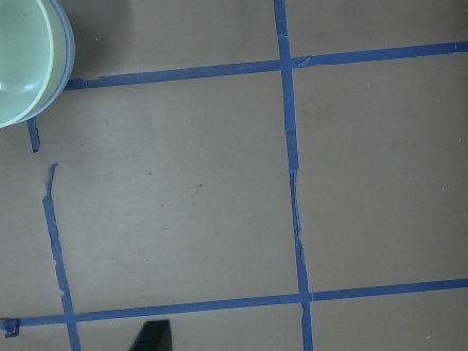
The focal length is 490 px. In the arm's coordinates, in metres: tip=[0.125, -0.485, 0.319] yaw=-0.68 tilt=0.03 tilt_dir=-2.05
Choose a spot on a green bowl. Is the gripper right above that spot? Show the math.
Green bowl: pixel (5, 47)
Going straight down, the gripper lands at: (293, 162)
Offset right in the image ≈ -0.260 m
Offset up in the image ≈ 0.115 m
Image right, in the arm's axes = (cos(yaw), sin(yaw)) = (cos(-0.68), sin(-0.68)) = (0.778, -0.629)
Image up, in the arm's axes = (-sin(yaw), cos(yaw)) = (0.629, 0.778)
Move = offset right × image right + offset up × image up = -0.260 × (0.778, -0.629) + 0.115 × (0.629, 0.778) = (-0.130, 0.253) m
Target = tip + move = (0.125, -0.485) + (-0.130, 0.253) = (-0.005, -0.232) m
Distance to move = √((-0.130)² + 0.253²) = 0.284 m
Lined up (within 0.02 m)? 0.284 ≥ 0.02, so no
